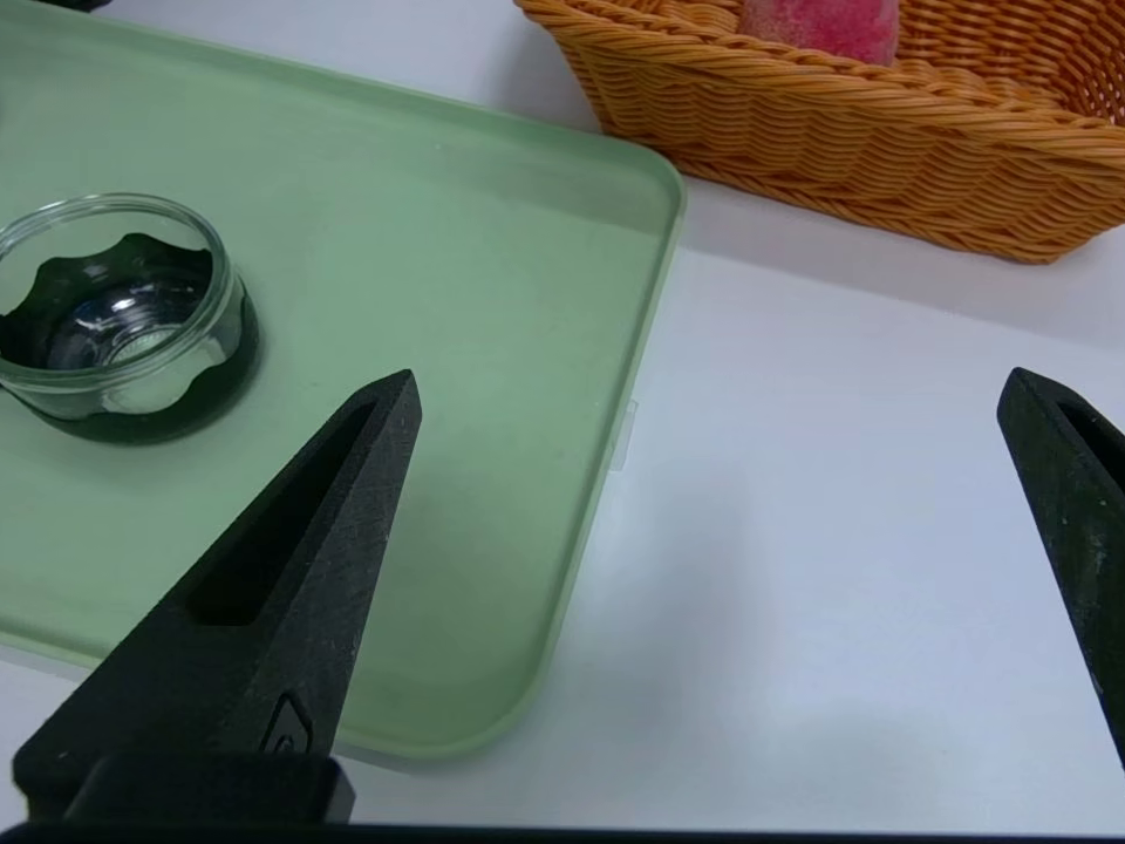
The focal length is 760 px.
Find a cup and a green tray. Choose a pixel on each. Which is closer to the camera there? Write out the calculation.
Cup: pixel (96, 314), depth ≈ 26.2 cm
Green tray: pixel (450, 232), depth ≈ 32.4 cm
Compare the depths: 26.2 < 32.4
Closer: cup
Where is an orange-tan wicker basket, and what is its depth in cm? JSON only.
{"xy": [846, 133], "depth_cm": 29.8}
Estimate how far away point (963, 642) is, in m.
0.252
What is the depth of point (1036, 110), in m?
0.263
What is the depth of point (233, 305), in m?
0.247
